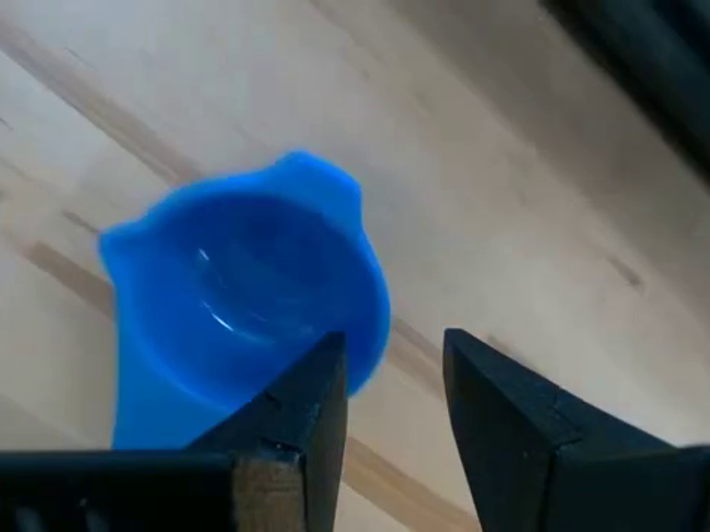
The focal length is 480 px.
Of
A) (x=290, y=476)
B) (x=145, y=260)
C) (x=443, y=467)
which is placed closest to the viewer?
(x=290, y=476)

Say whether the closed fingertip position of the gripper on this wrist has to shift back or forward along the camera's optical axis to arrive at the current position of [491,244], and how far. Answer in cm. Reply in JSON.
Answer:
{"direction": "forward", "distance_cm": 2.6}

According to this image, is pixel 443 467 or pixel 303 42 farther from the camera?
pixel 443 467

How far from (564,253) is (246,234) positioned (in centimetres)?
8.8

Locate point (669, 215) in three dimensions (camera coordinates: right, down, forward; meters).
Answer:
(0.088, -0.014, 0.133)

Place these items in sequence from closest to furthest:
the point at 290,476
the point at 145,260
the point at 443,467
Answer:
the point at 290,476, the point at 145,260, the point at 443,467

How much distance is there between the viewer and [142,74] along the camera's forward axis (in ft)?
0.393

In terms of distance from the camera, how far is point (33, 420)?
0.150 meters

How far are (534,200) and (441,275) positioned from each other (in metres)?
0.033

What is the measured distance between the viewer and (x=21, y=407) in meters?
0.148

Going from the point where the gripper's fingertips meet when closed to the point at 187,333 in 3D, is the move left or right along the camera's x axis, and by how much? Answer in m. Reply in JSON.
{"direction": "left", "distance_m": 0.054}

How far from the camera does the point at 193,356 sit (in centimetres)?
12.1

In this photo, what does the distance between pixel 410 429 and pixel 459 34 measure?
115 millimetres

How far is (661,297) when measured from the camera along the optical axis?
140 mm

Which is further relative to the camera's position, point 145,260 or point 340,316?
point 340,316

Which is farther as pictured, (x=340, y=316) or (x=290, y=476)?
(x=340, y=316)

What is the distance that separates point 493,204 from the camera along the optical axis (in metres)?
0.131

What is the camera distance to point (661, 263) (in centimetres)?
13.7

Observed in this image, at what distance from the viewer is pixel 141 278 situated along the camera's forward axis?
10.7 centimetres

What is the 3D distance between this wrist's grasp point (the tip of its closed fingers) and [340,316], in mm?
25

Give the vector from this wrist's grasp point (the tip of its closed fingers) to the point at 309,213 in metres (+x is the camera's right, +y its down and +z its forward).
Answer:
(-0.020, -0.030, -0.011)

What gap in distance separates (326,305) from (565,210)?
0.071 meters

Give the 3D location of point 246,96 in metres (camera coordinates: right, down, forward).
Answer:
(-0.028, -0.043, 0.122)

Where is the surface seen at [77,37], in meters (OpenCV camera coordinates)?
(-0.068, -0.056, 0.117)

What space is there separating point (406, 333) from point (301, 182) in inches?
2.60

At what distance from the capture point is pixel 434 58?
0.120 metres

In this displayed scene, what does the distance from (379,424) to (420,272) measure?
0.052 m
